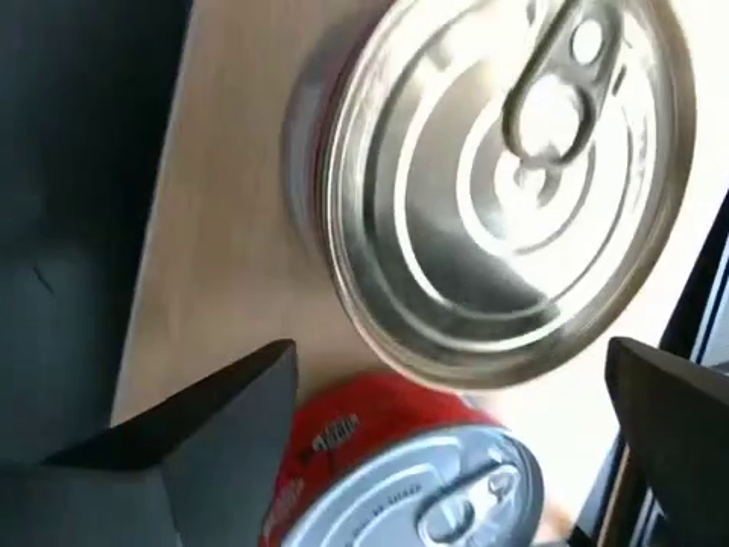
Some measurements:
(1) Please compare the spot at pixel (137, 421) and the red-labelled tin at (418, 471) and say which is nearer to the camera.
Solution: the spot at pixel (137, 421)
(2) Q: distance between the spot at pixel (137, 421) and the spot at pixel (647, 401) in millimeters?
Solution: 84 mm
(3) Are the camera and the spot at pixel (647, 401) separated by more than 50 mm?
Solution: yes
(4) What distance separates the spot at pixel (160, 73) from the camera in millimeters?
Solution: 149 mm
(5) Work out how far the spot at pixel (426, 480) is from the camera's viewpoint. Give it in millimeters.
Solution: 142 mm
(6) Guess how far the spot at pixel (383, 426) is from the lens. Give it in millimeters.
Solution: 138 mm
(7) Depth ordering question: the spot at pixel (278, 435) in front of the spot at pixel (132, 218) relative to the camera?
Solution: yes
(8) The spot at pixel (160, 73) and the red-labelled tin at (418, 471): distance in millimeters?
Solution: 137 mm
